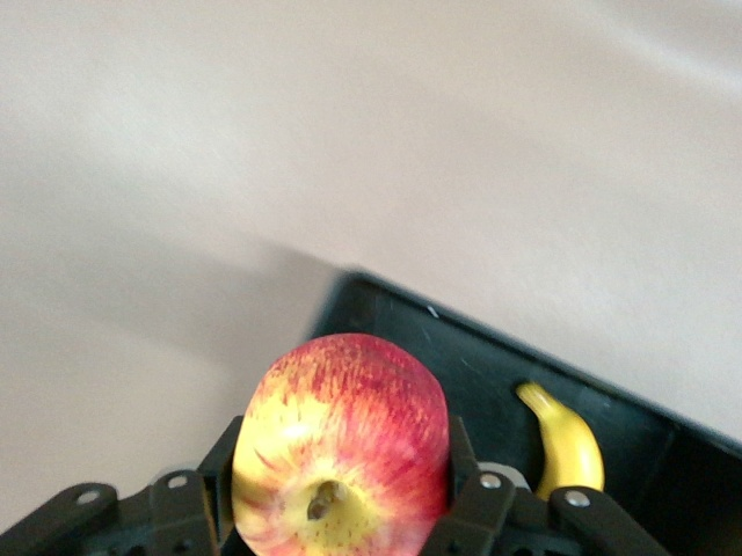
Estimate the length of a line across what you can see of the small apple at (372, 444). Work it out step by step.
Physical size ~ 6.0 cm
Endpoints: (237, 444), (449, 444)
Size in the image = 449 - 237 = 212 px
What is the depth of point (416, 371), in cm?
14.3
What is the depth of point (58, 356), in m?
0.34
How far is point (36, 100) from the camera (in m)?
0.32
